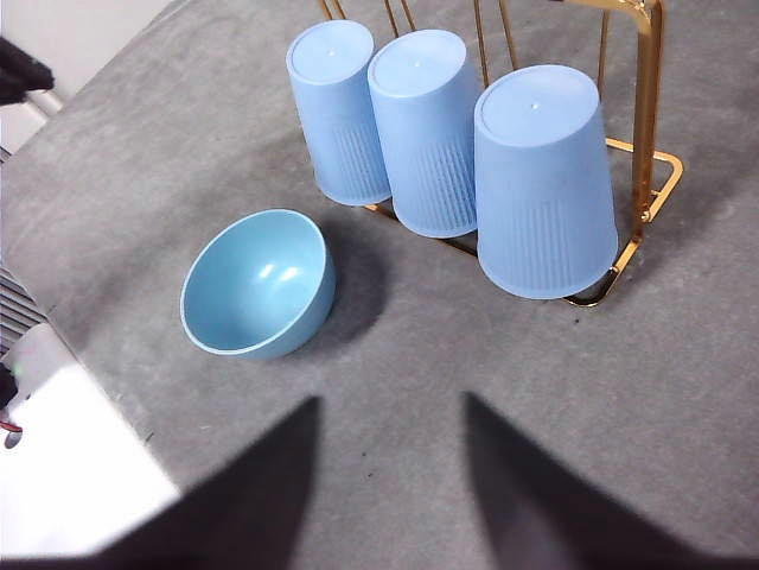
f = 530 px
- how far ahead of the gripper tips is the bowl @ [256, 297] along its axis
(A) 29.9 cm (B) 61.9 cm (C) 14.5 cm
- A
- Compared with the jaws, is the bowl @ [256, 297] on the left or the right?
(A) right (B) left
- B
